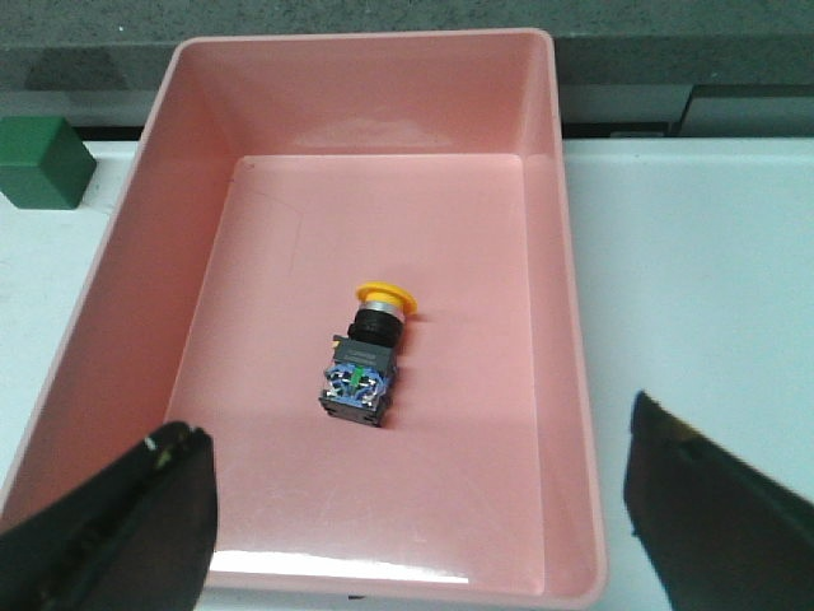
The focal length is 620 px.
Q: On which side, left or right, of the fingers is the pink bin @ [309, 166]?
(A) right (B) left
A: B
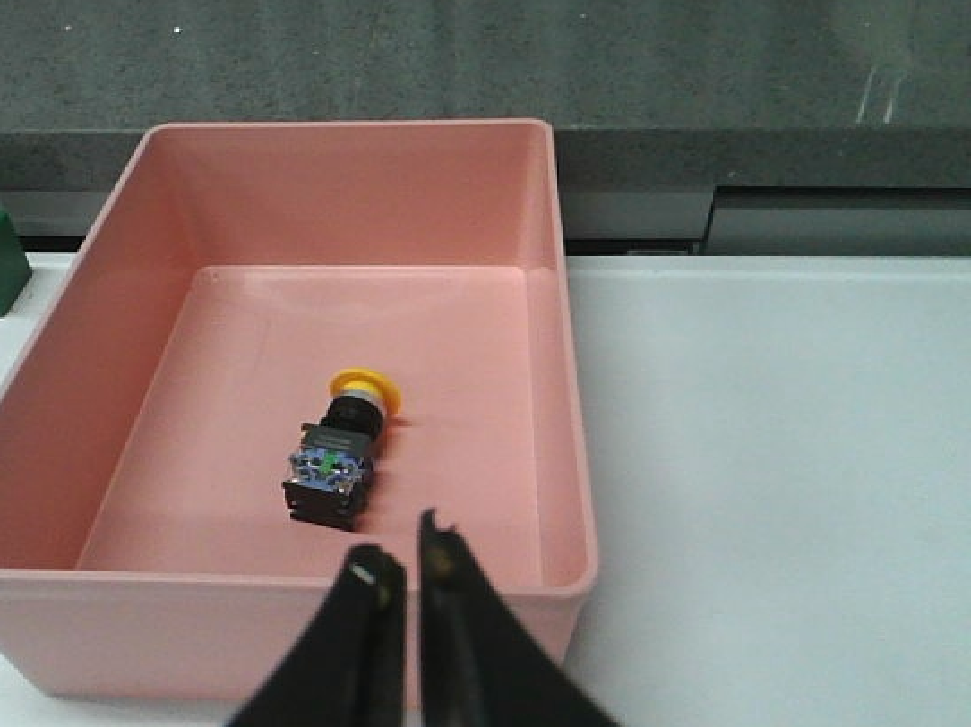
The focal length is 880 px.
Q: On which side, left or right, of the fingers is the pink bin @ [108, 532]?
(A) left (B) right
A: A
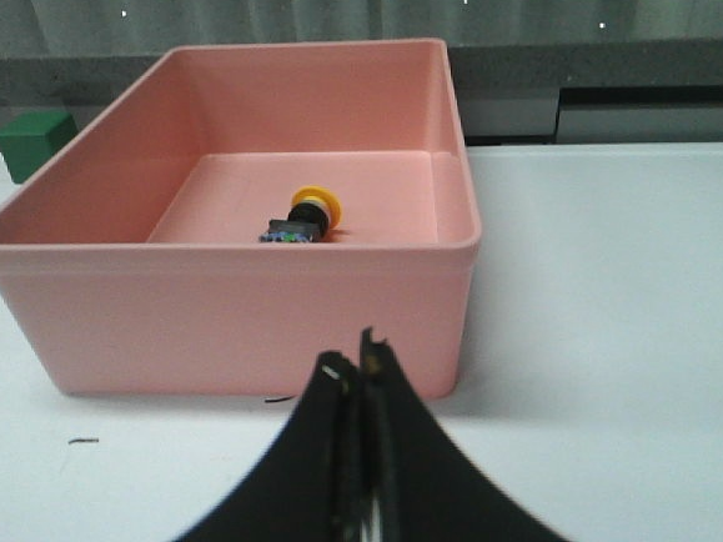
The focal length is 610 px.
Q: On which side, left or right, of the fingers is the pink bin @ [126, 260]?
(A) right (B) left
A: B
